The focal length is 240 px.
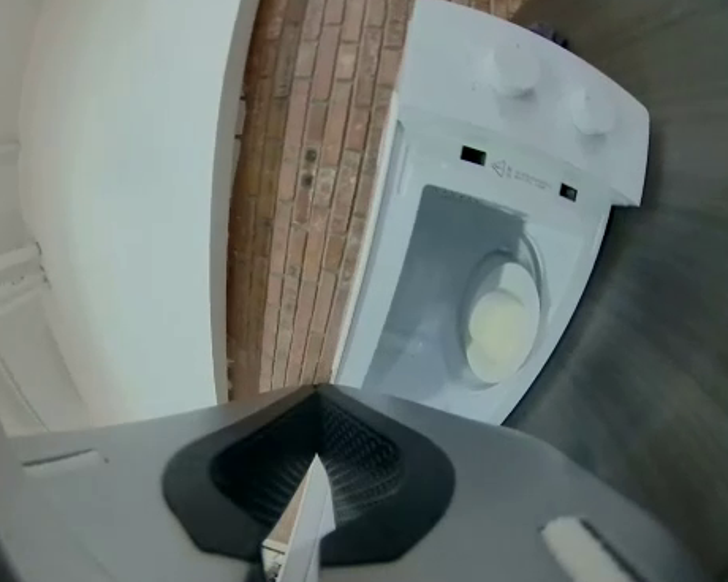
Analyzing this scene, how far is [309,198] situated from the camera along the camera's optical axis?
2.156 feet

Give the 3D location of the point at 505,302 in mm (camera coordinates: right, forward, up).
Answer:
(194, 314, -18)

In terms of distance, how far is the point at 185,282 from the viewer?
25.38 inches

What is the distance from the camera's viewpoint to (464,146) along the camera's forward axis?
0.18 m

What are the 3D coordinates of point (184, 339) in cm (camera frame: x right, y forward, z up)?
(-67.3, 74.8, -20.0)

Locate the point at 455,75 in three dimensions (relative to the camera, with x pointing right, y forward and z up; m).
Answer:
(0.070, 0.127, 0.145)

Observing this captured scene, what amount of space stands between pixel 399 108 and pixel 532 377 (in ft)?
1.06

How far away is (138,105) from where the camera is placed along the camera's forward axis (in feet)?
1.30

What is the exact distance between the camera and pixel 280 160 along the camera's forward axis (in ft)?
2.00

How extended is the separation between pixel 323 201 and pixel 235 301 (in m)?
0.50

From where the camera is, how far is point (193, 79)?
38.9 centimetres

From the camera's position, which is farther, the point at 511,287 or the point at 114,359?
the point at 114,359

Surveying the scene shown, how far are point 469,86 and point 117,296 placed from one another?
1.26m

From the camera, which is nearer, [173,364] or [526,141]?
[526,141]

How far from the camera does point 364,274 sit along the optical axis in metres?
0.22

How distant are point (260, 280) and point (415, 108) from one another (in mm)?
752

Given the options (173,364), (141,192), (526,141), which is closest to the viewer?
(526,141)

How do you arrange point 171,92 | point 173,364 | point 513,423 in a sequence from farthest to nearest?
point 173,364 → point 171,92 → point 513,423

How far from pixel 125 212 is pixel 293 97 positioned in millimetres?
691

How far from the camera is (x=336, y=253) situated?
28.63 inches

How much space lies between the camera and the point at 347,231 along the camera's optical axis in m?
0.70

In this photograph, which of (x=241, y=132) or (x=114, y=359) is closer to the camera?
(x=241, y=132)

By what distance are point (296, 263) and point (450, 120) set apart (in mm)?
659
